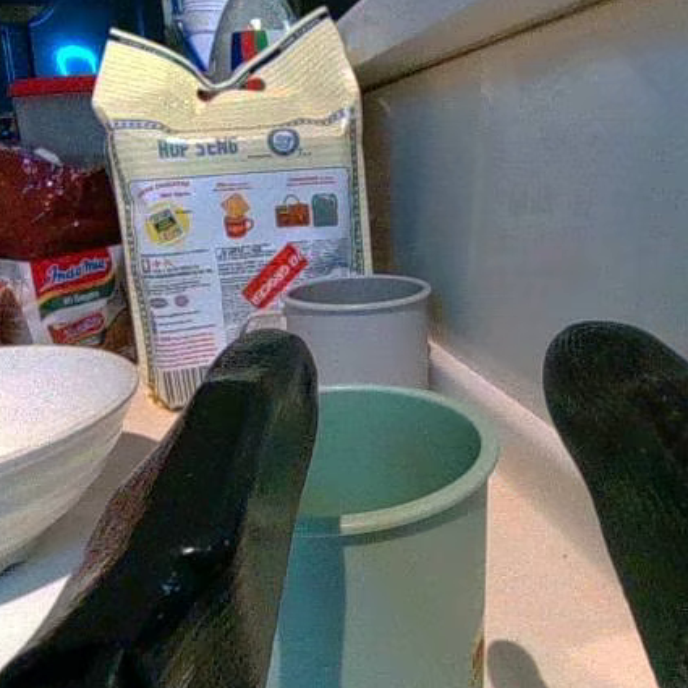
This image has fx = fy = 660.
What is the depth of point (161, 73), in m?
0.409
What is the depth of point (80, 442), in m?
0.236
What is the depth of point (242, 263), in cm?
40.0
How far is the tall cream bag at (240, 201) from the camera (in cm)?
39.3
